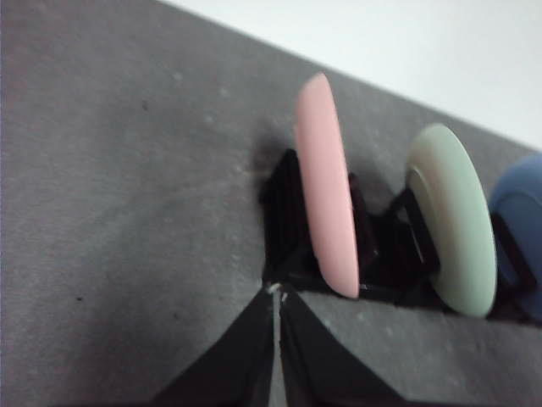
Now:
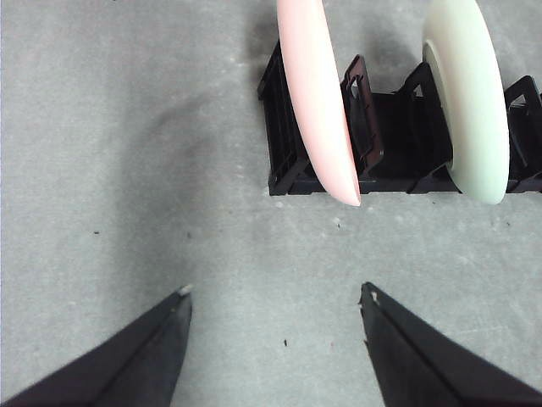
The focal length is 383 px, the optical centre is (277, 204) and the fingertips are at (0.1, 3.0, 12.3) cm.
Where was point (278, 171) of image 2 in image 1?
[274, 262]
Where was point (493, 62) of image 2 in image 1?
[479, 186]
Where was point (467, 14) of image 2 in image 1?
[452, 148]
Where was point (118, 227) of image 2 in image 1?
[103, 297]
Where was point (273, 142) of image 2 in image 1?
[272, 238]
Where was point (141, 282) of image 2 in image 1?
[115, 360]
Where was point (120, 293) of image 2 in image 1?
[90, 369]
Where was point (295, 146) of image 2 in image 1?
[297, 233]
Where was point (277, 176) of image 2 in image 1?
[273, 266]
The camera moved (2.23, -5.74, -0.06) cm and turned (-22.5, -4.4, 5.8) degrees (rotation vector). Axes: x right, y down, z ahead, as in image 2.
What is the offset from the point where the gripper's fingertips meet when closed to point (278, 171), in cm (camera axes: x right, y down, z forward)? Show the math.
Match in image 1: (274, 262)
Lens distortion: small
With the camera's turn undone = (274, 262) rotated by (22.5, 4.4, -5.8) degrees = (302, 108)
Disparity in y = 108 - 171 = -63 px
Pixels from centre = 108 - 204 = -96 px
Depth = (focal length * move down - pixels from centre * move ahead) / disparity = (383 * (-5.74) - (-96) * (-0.06)) / (-63) = (-2198.42 - 5.76) / (-63) = -2204.18 / (-63) = 35.0 cm
Right of the camera = (x - centre x) * depth / focal length = (278 - 277) * 35.0 / 383 = 0.1 cm
Down from the camera = (y - centre y) * depth / focal length = (171 - 204) * 35.0 / 383 = -3.0 cm
Offset = (right, down, depth) - fingertips = (0.1, -3.0, 35.0) - (0.1, 3.0, 12.3) = (0.0, -6.0, 22.7) cm
Would the fingertips close on that exact spot? no
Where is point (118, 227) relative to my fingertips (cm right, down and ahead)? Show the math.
Match in image 1: (103, 297)
Lens distortion: small
With the camera's turn undone = (103, 297) rotated by (22.5, 4.4, -5.8) degrees = (143, 159)
Disparity in y = 159 - 227 = -68 px
Pixels from centre = 159 - 204 = -45 px
Depth = (focal length * move down - pixels from centre * move ahead) / disparity = (383 * (-5.74) - (-45) * (-0.06)) / (-68) = (-2198.42 - 2.7) / (-68) = -2201.12 / (-68) = 32.4 cm
Right of the camera = (x - centre x) * depth / focal length = (118 - 277) * 32.4 / 383 = -13.5 cm
Down from the camera = (y - centre y) * depth / focal length = (227 - 204) * 32.4 / 383 = 1.9 cm
Offset = (right, down, depth) - fingertips = (-13.5, 1.9, 32.4) - (0.1, 3.0, 12.3) = (-13.6, -1.1, 20.1) cm
Would the fingertips close on that exact spot? no
